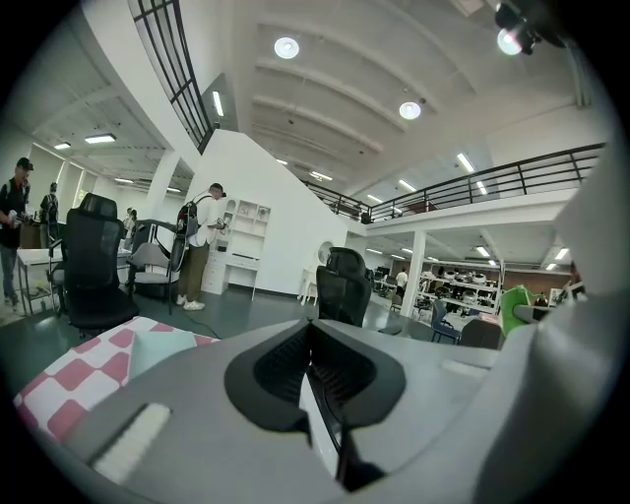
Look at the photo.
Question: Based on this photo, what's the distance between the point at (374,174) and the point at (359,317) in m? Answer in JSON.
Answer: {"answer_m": 6.39}

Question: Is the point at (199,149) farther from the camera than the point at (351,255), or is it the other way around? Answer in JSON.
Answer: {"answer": "point at (199,149)"}

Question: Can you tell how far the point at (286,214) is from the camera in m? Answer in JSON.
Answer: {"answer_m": 3.24}

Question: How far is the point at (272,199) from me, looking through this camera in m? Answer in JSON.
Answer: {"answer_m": 3.12}

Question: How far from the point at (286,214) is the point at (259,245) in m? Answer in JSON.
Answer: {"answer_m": 0.92}

